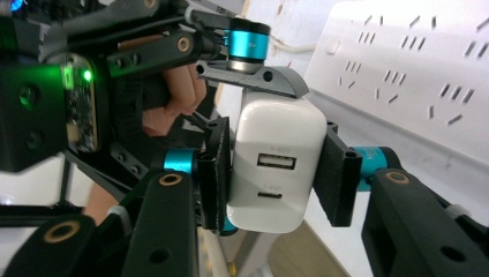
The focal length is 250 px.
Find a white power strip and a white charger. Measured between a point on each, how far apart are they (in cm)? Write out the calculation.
White power strip: at (399, 61), depth ~ 18.0 cm
White charger: at (280, 134), depth ~ 8.0 cm
Gap in the image plane ~ 11.4 cm
Depth gap = 18.0 - 8.0 = 10.0 cm
Total distance = sqrt(gap in the image plane**2 + depth gap**2) = sqrt(11.4**2 + 10.0**2) = 15.2 cm
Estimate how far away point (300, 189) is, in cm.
8.6
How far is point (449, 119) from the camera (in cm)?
14.7
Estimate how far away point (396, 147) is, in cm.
20.0
